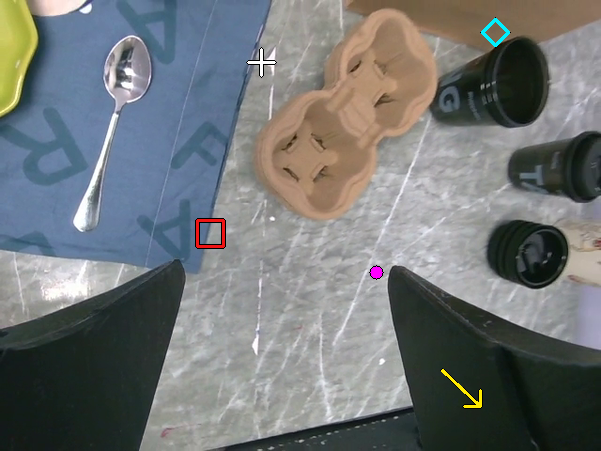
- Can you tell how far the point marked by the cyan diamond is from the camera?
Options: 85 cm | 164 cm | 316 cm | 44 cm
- 44 cm
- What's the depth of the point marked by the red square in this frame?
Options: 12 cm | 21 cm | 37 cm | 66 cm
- 37 cm
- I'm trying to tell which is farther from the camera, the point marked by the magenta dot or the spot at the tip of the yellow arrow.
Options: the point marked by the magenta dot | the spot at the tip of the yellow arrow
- the point marked by the magenta dot
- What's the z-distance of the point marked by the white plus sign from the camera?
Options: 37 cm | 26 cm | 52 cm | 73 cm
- 37 cm
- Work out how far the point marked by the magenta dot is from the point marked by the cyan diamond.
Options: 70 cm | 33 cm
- 33 cm
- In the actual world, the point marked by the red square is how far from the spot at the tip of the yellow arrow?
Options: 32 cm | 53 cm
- 32 cm
